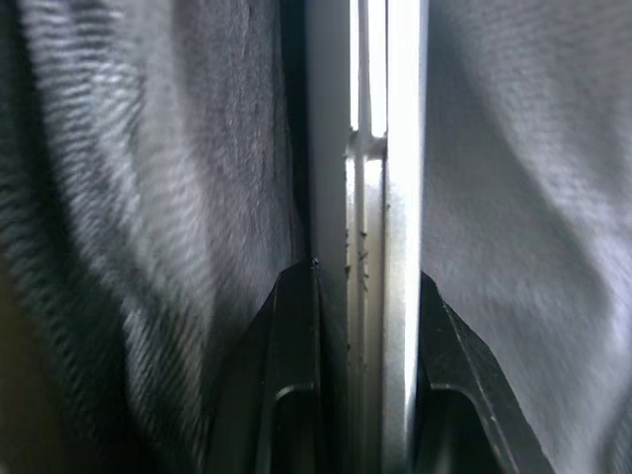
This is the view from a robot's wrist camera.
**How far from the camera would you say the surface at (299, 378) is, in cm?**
That's 5.9 centimetres.

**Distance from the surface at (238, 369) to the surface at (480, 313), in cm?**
6.5 centimetres or so.

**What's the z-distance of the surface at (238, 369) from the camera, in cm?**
The camera is 6.4 centimetres from the surface at (238, 369).

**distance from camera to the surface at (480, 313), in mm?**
It's roughly 99 millimetres from the lens.

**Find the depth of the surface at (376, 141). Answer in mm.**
Roughly 59 millimetres.

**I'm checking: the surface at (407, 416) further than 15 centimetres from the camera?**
Nope

